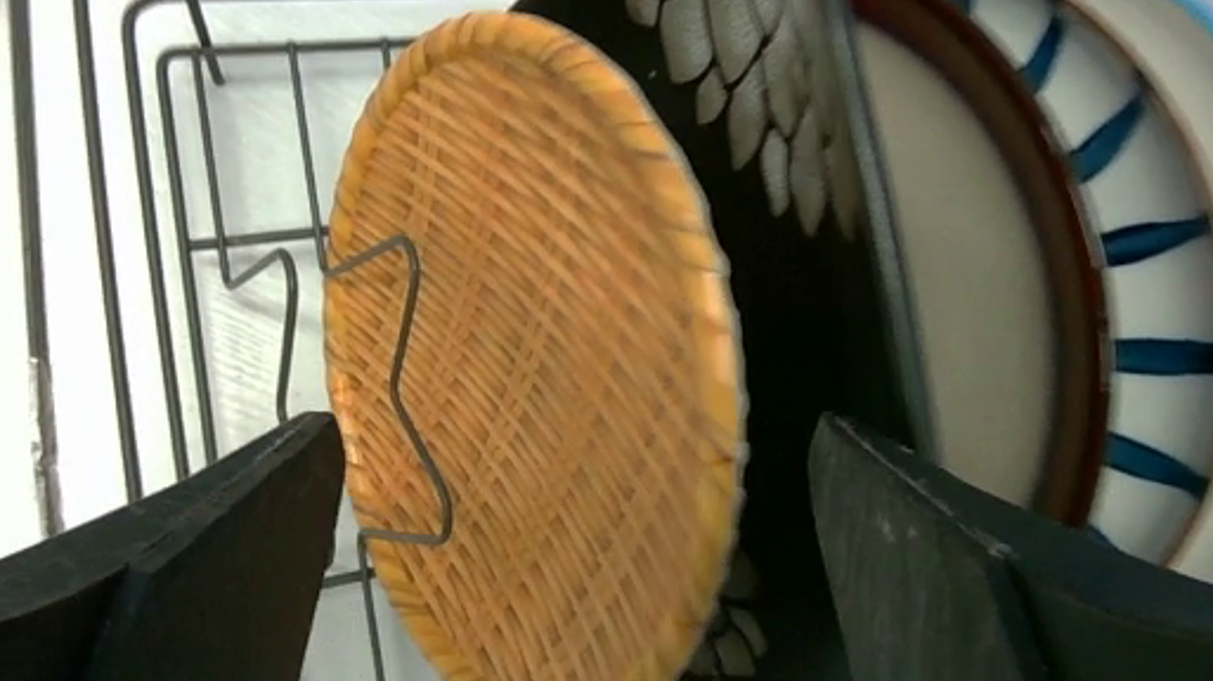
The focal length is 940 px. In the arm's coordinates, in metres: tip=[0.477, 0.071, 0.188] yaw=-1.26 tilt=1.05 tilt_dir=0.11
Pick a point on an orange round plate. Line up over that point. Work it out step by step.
Orange round plate: pixel (535, 381)
Spot straight below the gripper: (457, 443)
Gap right in the picture ≈ 0.012 m
Gap up in the picture ≈ 0.013 m
Picture right, in the arm's axes = (cos(yaw), sin(yaw)) = (cos(-1.26), sin(-1.26)) = (0.306, -0.952)
Picture up, in the arm's axes = (-sin(yaw), cos(yaw)) = (0.952, 0.306)
Move = gap right · picture right + gap up · picture up = 0.012 · (0.306, -0.952) + 0.013 · (0.952, 0.306) = (0.016, -0.007) m
Target = tip + move = (0.477, 0.071) + (0.016, -0.007) = (0.493, 0.064) m
Length of the move = √(0.016² + (-0.007)²) = 0.017 m
Lined up already (within 0.02 m)? 0.017 < 0.02, so yes
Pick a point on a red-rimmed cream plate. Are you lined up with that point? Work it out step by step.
Red-rimmed cream plate: pixel (982, 284)
Spot straight below the gripper: (457, 443)
Gap right in the picture ≈ 0.084 m
Gap up in the picture ≈ 0.029 m
Picture right, in the arm's axes = (cos(yaw), sin(yaw)) = (cos(-1.26), sin(-1.26)) = (0.306, -0.952)
Picture up, in the arm's axes = (-sin(yaw), cos(yaw)) = (0.952, 0.306)
Move = gap right · picture right + gap up · picture up = 0.084 · (0.306, -0.952) + 0.029 · (0.952, 0.306) = (0.053, -0.071) m
Target = tip + move = (0.477, 0.071) + (0.053, -0.071) = (0.530, 0.000) m
Length of the move = √(0.053² + (-0.071)²) = 0.089 m
Lined up (within 0.02 m)? 0.089 ≥ 0.02, so no
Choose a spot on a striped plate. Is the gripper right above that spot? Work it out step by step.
Striped plate: pixel (1171, 263)
Spot straight below the gripper: (457, 443)
Gap right in the picture ≈ 0.129 m
Gap up in the picture ≈ 0.035 m
Picture right, in the arm's axes = (cos(yaw), sin(yaw)) = (cos(-1.26), sin(-1.26)) = (0.306, -0.952)
Picture up, in the arm's axes = (-sin(yaw), cos(yaw)) = (0.952, 0.306)
Move = gap right · picture right + gap up · picture up = 0.129 · (0.306, -0.952) + 0.035 · (0.952, 0.306) = (0.073, -0.112) m
Target = tip + move = (0.477, 0.071) + (0.073, -0.112) = (0.550, -0.041) m
Length of the move = √(0.073² + (-0.112)²) = 0.134 m
Lined up (within 0.02 m)? 0.134 ≥ 0.02, so no
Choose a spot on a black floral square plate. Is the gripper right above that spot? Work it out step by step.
Black floral square plate: pixel (769, 95)
Spot straight below the gripper: (457, 443)
Gap right in the picture ≈ 0.036 m
Gap up in the picture ≈ 0.060 m
Picture right, in the arm's axes = (cos(yaw), sin(yaw)) = (cos(-1.26), sin(-1.26)) = (0.306, -0.952)
Picture up, in the arm's axes = (-sin(yaw), cos(yaw)) = (0.952, 0.306)
Move = gap right · picture right + gap up · picture up = 0.036 · (0.306, -0.952) + 0.060 · (0.952, 0.306) = (0.068, -0.016) m
Target = tip + move = (0.477, 0.071) + (0.068, -0.016) = (0.545, 0.055) m
Length of the move = √(0.068² + (-0.016)²) = 0.070 m
Lined up (within 0.02 m)? 0.070 ≥ 0.02, so no
